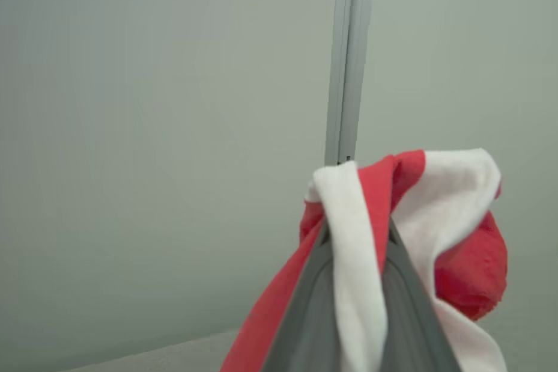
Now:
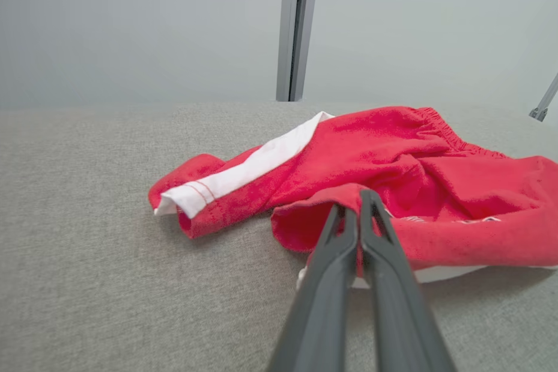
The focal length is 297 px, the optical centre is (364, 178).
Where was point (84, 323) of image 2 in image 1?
out of view
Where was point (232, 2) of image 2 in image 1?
[278, 195]
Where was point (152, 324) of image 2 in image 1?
out of view
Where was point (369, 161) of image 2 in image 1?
out of view
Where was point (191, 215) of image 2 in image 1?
out of view
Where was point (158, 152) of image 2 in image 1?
out of view
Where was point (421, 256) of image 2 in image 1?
out of view
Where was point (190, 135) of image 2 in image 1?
out of view
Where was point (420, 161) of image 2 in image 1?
out of view
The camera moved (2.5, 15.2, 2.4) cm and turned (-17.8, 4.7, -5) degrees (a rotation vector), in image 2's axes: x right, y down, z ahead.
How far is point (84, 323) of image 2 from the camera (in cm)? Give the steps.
In image 1: out of view, so can't triangulate
Depth by eye ≈ 12.3 cm
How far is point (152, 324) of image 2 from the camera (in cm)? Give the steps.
In image 1: out of view, so can't triangulate
Depth by eye ≈ 12.9 cm
